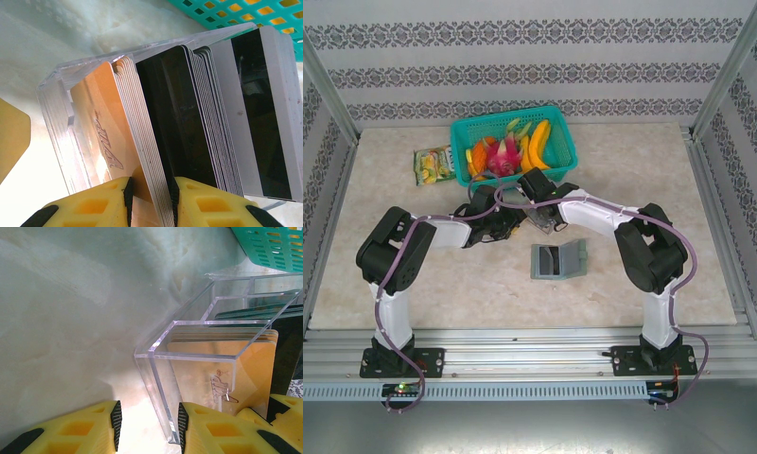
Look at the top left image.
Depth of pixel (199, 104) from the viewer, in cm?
7.9

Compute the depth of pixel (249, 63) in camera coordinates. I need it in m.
0.088

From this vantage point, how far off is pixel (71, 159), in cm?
12.5

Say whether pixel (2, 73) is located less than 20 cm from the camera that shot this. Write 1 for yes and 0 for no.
1

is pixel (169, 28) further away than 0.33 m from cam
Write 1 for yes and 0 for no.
0

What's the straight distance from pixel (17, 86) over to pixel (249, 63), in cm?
13.2

